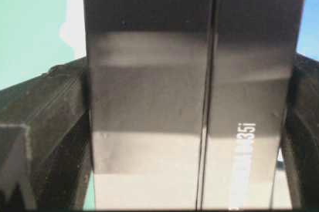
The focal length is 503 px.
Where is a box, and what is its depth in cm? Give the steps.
Pixel: (194, 42)
Opposite edges: (85, 29), (298, 29)
Apparent span = 298 - 85 = 213 px
Actual span ≈ 4.6 cm
Distance = focal length × actual span / apparent span = 503 × 4.6 / 213 = 10.9 cm
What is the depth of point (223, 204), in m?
0.137
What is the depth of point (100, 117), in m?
0.120
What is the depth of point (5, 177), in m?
0.081
